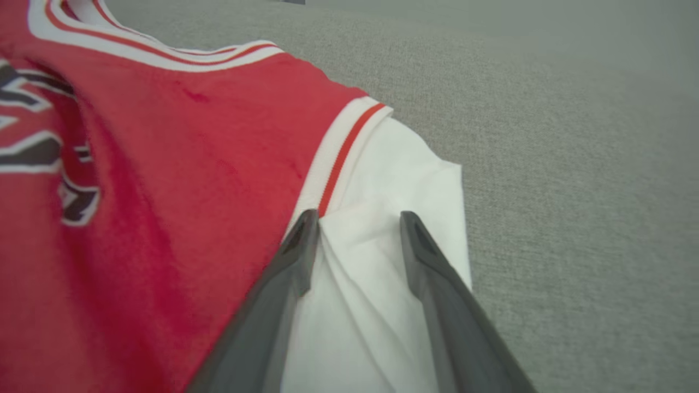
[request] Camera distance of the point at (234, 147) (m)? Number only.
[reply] 0.115
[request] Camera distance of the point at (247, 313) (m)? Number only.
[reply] 0.067
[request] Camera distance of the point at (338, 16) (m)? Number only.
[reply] 0.226
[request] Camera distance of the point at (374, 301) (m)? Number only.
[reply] 0.088
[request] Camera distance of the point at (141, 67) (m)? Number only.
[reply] 0.123
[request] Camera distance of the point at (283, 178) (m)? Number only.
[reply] 0.110
